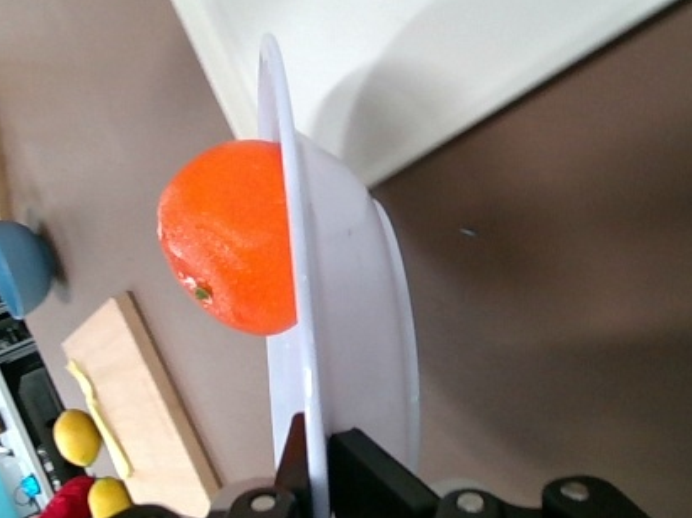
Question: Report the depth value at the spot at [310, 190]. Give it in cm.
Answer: 16.1cm

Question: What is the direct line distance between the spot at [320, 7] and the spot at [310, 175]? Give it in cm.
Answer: 15.3cm

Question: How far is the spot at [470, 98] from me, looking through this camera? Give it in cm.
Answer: 24.1cm

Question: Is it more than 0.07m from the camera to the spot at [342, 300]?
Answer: Yep

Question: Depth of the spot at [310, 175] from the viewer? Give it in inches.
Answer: 6.5in

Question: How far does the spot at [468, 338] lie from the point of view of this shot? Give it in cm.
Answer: 29.1cm

